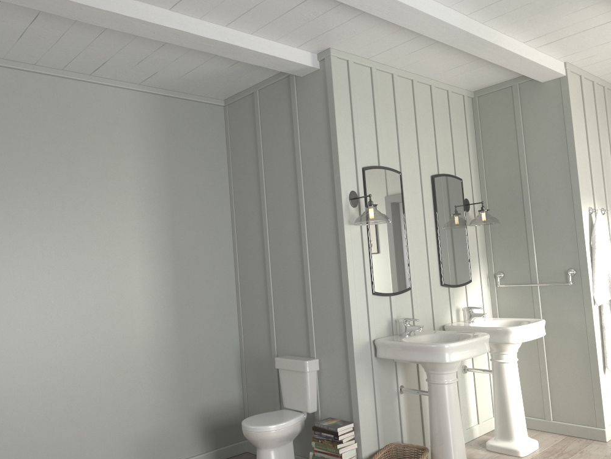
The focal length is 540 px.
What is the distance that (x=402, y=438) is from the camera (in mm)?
3619

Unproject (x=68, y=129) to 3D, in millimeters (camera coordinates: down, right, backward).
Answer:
(-655, -1545, -3441)

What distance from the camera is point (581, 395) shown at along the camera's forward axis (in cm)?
415

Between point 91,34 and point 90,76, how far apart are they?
63 centimetres

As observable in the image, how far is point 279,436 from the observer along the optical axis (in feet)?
10.9

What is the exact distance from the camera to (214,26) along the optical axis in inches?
119

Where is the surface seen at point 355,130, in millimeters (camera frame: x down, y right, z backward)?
(-651, 328, -3611)

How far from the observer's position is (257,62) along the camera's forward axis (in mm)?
3401

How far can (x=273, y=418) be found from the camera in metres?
3.46

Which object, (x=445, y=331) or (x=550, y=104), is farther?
(x=550, y=104)

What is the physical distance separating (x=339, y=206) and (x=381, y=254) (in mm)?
467

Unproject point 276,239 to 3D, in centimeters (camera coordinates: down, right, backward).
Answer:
(7, -21, -391)

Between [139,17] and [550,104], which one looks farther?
[550,104]

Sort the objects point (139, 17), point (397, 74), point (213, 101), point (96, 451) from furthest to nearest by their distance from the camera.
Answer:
point (213, 101) → point (397, 74) → point (96, 451) → point (139, 17)

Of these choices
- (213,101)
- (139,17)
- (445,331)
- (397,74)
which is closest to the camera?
(139,17)

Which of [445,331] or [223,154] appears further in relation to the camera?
[223,154]

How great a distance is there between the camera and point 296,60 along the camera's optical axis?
346 cm

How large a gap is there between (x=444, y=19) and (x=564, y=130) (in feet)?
5.59

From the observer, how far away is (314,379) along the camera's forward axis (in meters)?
3.57

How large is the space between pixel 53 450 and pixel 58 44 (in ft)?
7.94

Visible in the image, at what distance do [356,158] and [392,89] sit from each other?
0.72m

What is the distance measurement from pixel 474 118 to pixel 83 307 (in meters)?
3.48

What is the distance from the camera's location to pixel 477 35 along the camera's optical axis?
10.9 feet
